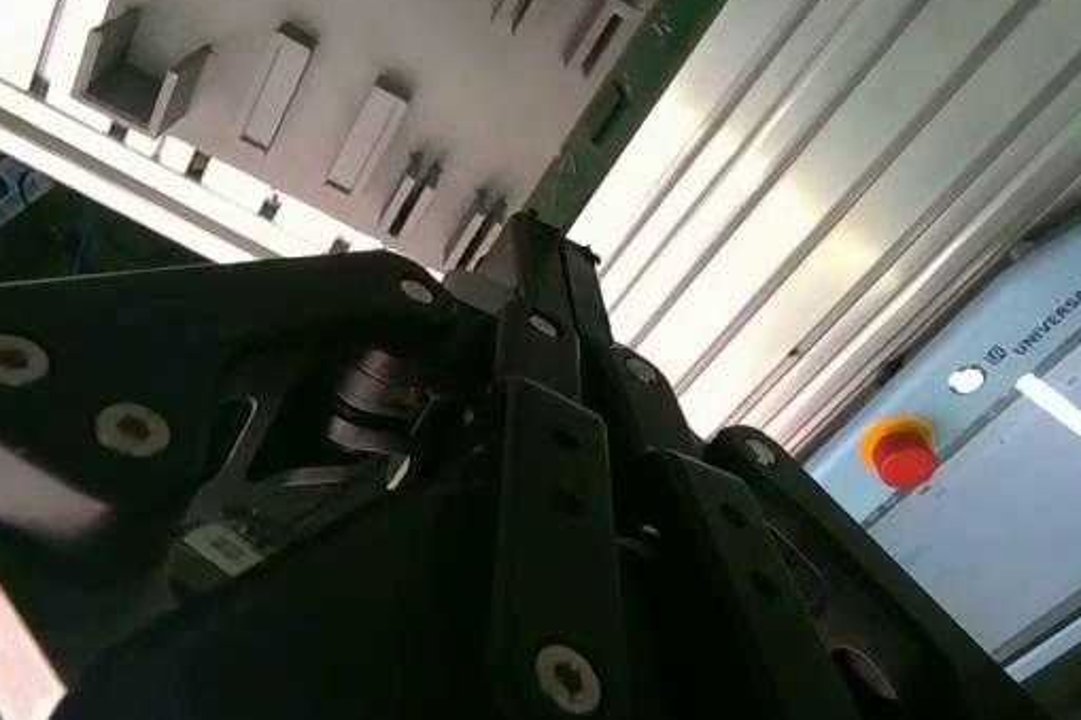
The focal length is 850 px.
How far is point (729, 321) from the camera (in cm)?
44.6
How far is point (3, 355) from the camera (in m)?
0.075
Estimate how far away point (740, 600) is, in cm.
8.2
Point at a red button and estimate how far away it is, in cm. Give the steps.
Position in the image: (903, 457)
Opposite edges: (878, 473), (929, 447)
Size in pixels = sqrt((929 - 878)^2 + (473 - 447)^2) = 57 px
Actual size: about 2.8 cm
Distance from the camera = focal length * actual size / size in pixels = 850 * 2.8 / 57 = 41.8 cm
